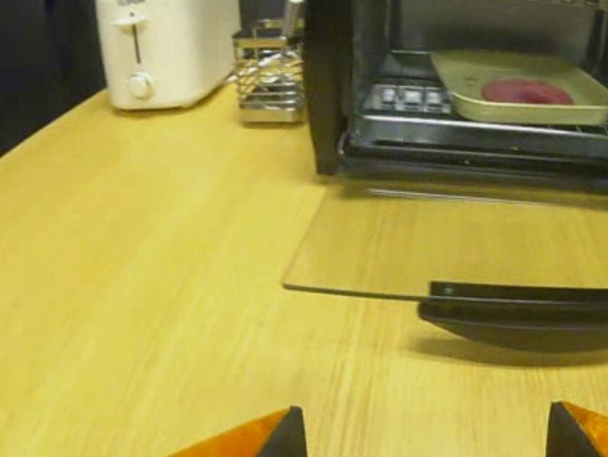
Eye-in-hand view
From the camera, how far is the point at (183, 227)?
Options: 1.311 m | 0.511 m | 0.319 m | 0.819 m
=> 0.319 m
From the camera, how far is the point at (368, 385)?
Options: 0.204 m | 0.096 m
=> 0.204 m
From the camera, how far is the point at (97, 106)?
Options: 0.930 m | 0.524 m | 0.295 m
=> 0.524 m
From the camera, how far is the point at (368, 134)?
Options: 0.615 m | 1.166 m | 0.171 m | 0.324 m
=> 0.324 m
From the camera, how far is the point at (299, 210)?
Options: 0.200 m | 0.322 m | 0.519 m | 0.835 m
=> 0.322 m
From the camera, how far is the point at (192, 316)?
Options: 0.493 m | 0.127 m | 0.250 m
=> 0.250 m
